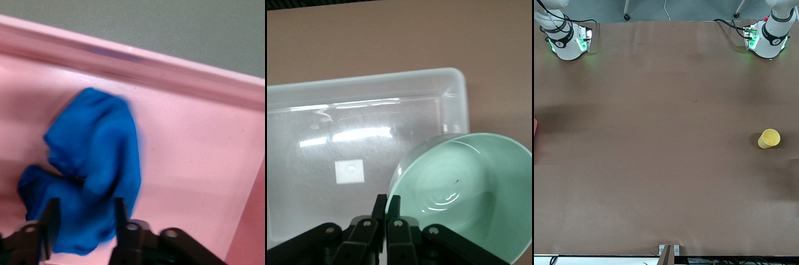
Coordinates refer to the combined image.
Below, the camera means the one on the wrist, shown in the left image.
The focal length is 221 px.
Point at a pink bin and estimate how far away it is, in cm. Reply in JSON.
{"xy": [190, 157], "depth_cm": 22.1}
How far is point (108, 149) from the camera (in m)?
0.159
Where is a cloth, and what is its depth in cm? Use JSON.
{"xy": [85, 205], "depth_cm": 16.3}
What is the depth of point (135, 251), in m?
0.090
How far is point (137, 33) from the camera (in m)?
0.188
